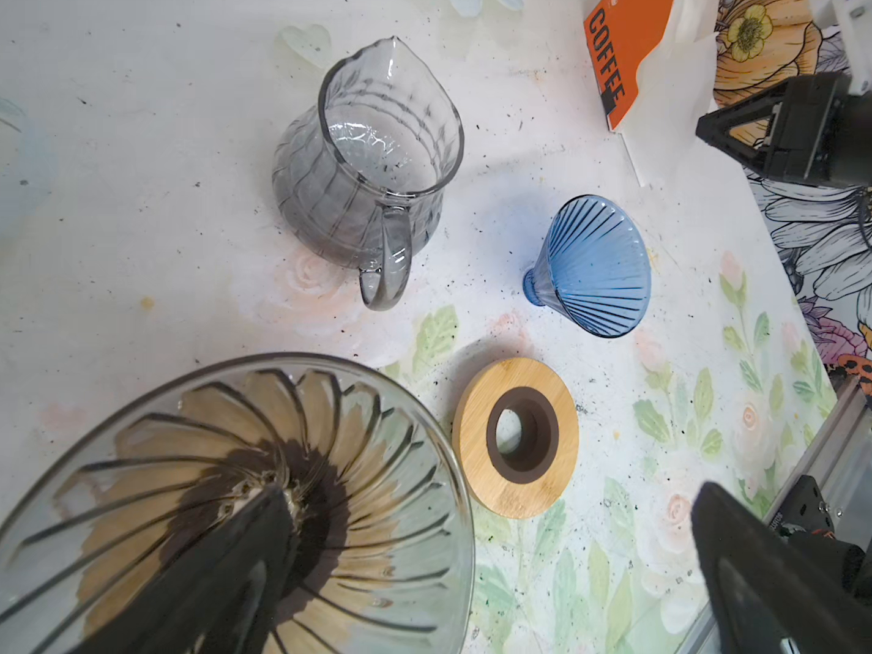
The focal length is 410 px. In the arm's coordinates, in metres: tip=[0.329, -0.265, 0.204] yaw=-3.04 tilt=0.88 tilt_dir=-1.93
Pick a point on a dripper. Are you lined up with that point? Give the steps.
Dripper: at (379, 443)
Spot straight below the gripper: (428, 486)
Gap right in the picture ≈ -0.013 m
Gap up in the picture ≈ 0.011 m
Picture right, in the arm's axes = (cos(yaw), sin(yaw)) = (cos(-3.04), sin(-3.04)) = (-0.995, -0.101)
Picture up, in the arm's axes = (-sin(yaw), cos(yaw)) = (0.101, -0.995)
Move = gap right × picture right + gap up × picture up = -0.013 × (-0.995, -0.101) + 0.011 × (0.101, -0.995) = (0.014, -0.010) m
Target = tip + move = (0.329, -0.265) + (0.014, -0.010) = (0.343, -0.275) m
Length of the move = √(0.014² + (-0.010)²) = 0.017 m
Lined up (within 0.02 m)? 0.017 < 0.02, so yes
